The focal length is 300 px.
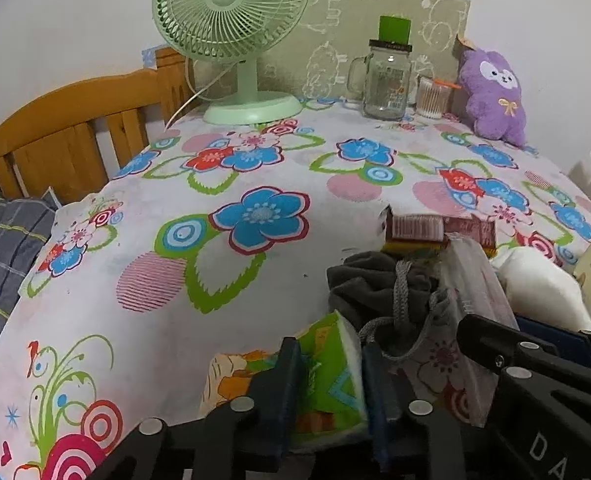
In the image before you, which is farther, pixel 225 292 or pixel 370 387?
pixel 225 292

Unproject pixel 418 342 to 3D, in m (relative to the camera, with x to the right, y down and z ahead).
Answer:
(0.062, 0.052, 0.139)

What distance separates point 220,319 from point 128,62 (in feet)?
2.20

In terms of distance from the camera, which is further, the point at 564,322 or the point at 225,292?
the point at 225,292

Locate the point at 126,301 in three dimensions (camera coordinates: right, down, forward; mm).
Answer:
(-118, 39, 184)

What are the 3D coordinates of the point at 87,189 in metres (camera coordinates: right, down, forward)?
(-0.594, -0.156, 0.708)

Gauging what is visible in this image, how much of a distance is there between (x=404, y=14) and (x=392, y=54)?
0.18m

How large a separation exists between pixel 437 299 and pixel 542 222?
0.766 ft

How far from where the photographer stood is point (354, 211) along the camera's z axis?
0.841 ft

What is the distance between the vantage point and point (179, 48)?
355mm

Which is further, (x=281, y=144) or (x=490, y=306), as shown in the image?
(x=281, y=144)

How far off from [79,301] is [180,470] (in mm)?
181

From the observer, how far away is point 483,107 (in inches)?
17.40

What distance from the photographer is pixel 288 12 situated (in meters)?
0.33

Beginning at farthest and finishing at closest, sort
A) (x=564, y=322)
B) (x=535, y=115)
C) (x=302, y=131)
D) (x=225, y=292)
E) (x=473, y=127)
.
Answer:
1. (x=535, y=115)
2. (x=473, y=127)
3. (x=302, y=131)
4. (x=225, y=292)
5. (x=564, y=322)

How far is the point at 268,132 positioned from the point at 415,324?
35.8cm

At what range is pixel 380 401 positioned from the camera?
7.5cm

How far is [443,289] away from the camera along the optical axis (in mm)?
140

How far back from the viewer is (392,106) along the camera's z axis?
452mm

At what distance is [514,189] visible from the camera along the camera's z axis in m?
0.30

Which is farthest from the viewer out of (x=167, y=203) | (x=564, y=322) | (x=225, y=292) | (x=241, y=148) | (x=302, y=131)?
(x=302, y=131)

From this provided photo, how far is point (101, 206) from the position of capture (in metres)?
0.29

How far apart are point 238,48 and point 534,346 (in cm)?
45.1
